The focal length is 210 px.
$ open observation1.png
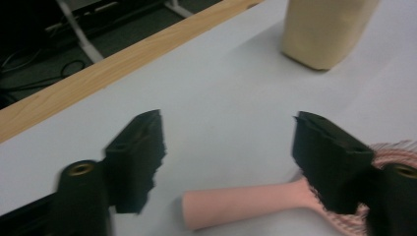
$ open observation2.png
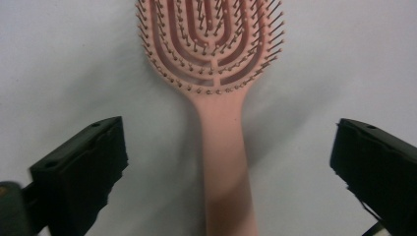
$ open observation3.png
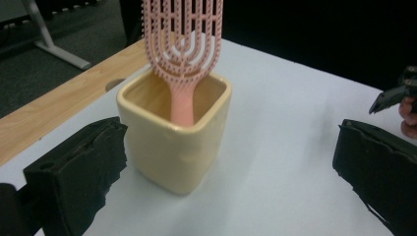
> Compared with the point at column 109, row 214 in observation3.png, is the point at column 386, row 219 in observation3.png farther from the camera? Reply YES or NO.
NO
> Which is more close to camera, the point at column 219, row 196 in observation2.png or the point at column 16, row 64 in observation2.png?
The point at column 219, row 196 in observation2.png is closer.
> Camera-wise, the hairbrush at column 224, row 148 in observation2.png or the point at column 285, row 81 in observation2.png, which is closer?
The hairbrush at column 224, row 148 in observation2.png.
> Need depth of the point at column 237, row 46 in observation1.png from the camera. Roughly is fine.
Maybe 339 millimeters.
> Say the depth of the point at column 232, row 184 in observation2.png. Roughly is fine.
It's 92 millimeters away.
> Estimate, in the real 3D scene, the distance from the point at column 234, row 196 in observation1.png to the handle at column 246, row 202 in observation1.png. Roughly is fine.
About 10 millimeters apart.
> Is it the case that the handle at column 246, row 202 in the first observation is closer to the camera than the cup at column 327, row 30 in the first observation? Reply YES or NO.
YES
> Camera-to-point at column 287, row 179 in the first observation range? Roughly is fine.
It's roughly 202 millimeters from the lens.
